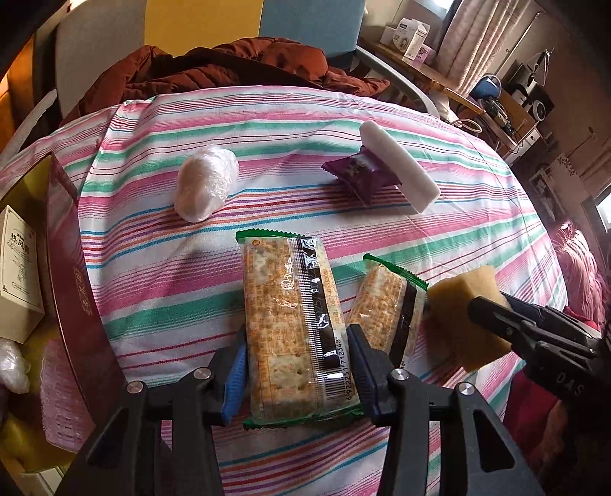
Using the camera axes x forward, y left, z up, what are the x, y, z coordinates of the cracker packet in millimetres?
=> (107, 4, -25)
x, y, z in millimetres of the purple snack pouch relative to the camera (x forward, y left, z up)?
=> (183, -48, 80)
